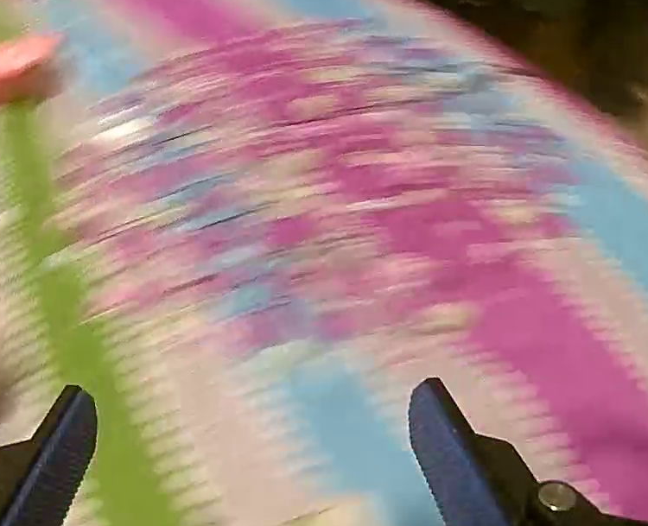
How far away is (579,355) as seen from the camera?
0.237 meters

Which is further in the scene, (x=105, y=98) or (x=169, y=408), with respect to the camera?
(x=105, y=98)

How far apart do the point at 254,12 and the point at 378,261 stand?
33.2cm

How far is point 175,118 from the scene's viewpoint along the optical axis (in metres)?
0.354

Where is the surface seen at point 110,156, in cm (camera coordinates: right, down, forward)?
(-14.0, -7.1, 32.5)

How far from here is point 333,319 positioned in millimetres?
247

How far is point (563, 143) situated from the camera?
35.2 centimetres

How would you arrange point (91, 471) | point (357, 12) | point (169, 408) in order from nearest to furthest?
point (91, 471) < point (169, 408) < point (357, 12)

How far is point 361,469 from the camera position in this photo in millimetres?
198

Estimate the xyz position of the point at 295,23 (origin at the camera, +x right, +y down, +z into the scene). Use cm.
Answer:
(-2.1, -22.1, 45.7)

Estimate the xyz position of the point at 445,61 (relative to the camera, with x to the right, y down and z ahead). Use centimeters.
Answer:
(10.6, -16.8, 41.7)

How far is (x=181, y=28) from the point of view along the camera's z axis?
46.1 cm

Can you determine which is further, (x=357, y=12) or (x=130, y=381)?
(x=357, y=12)

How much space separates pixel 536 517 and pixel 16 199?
1.083 feet

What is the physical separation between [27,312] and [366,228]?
0.608 ft

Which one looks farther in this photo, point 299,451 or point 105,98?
point 105,98

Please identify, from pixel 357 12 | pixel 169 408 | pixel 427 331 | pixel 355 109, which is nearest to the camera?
pixel 169 408

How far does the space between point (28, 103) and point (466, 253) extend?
364mm

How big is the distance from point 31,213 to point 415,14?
39.6 centimetres

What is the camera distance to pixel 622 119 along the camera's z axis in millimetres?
1417

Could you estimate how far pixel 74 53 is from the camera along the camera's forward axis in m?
0.436

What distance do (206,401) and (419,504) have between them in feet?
0.322

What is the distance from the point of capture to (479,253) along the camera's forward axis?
0.279 m
